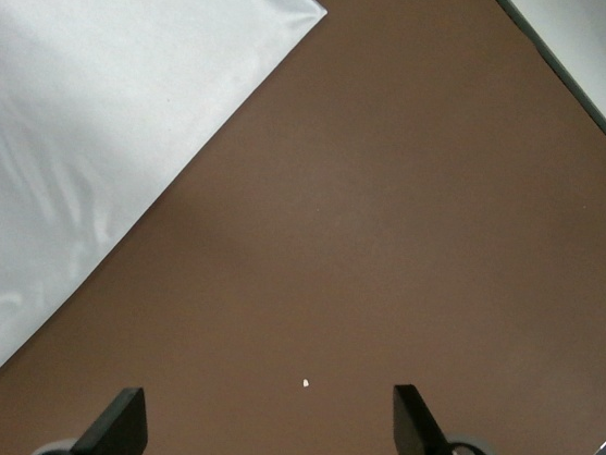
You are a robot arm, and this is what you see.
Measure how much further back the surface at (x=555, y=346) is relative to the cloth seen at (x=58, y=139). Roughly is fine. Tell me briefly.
Around 133 millimetres deeper.
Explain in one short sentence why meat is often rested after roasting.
Resting helps the meat keep its juices when it is sliced.
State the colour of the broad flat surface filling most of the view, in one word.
Brown
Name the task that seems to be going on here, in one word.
Cleaning
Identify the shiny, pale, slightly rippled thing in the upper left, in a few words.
A silvery-white satiny cloth
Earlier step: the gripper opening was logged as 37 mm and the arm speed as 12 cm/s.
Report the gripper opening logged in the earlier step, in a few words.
37 mm
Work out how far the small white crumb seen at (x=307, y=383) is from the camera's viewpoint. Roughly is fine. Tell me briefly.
Roughly 559 millimetres.
